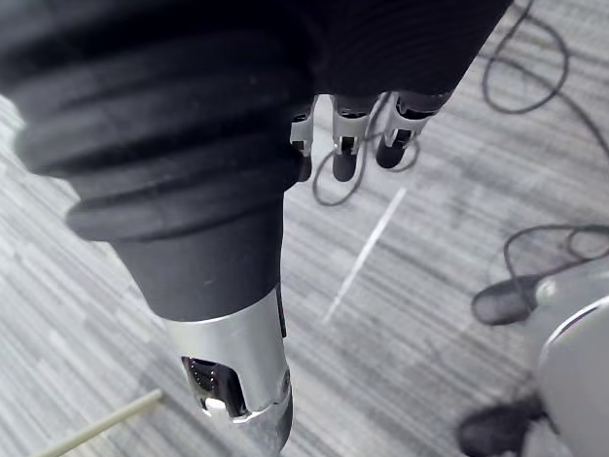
pixel column 95, row 286 camera depth - 821 millimeters
pixel column 291, row 193 depth from viewpoint - 645 millimeters
viewer distance to pixel column 199, row 376 - 66 millimeters
farther item, pixel column 112, row 17 vs pixel column 401, row 341 - pixel column 401, row 341
depth reading for pixel column 492, row 69 - 535 millimeters
d(pixel column 401, row 341, pixel column 406, row 225) - 214 millimeters
pixel column 406, row 225 depth (from camera) - 552 millimeters
estimated 3D distance, pixel column 291, row 193 to pixel column 112, row 17 - 609 millimeters
